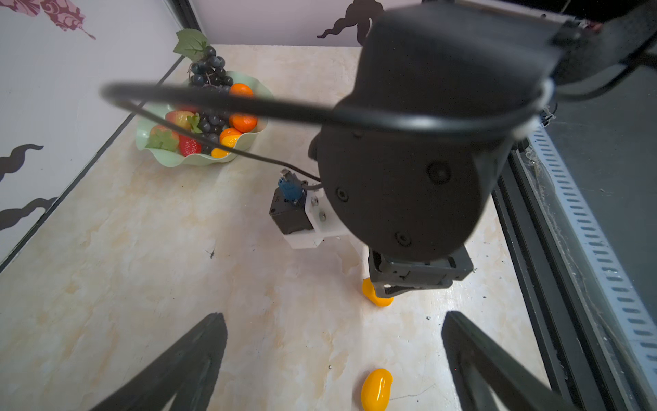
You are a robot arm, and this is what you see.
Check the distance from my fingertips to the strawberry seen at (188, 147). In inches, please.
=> About 16.2 inches
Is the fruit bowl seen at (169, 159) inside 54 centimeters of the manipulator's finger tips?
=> Yep
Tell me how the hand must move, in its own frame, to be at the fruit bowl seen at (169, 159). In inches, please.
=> 9.8 inches to the left, then 1.0 inches down, then 11.1 inches forward
